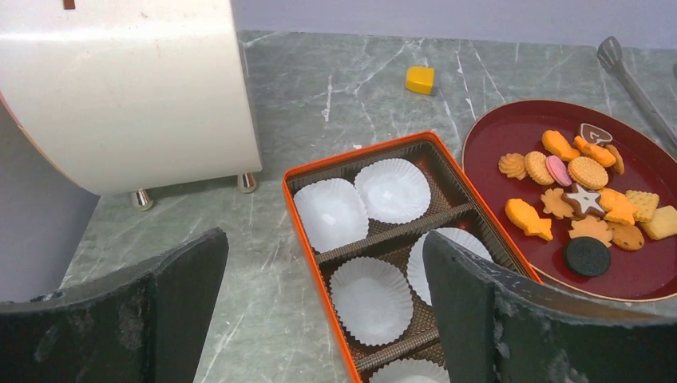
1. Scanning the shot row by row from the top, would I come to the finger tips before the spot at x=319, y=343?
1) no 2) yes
2) yes
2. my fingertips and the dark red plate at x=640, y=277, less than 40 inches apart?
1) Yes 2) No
1) Yes
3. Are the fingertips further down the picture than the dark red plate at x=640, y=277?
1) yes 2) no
2) no
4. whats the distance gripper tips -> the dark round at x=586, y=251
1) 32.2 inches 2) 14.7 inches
2) 14.7 inches
